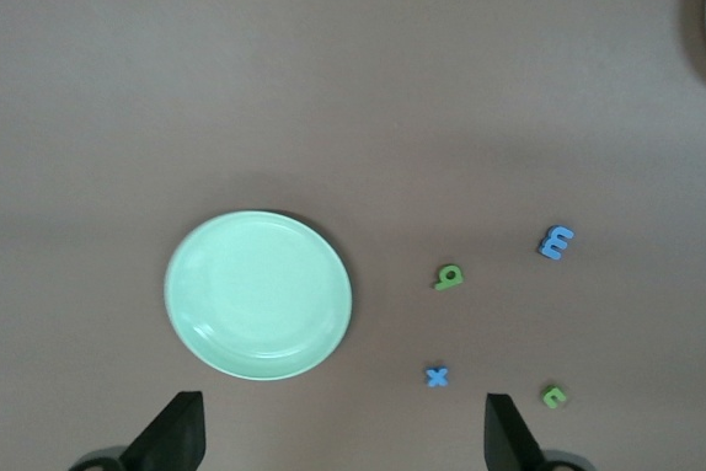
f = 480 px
breadth of the green plate @ 256,284 ... 20.1 cm
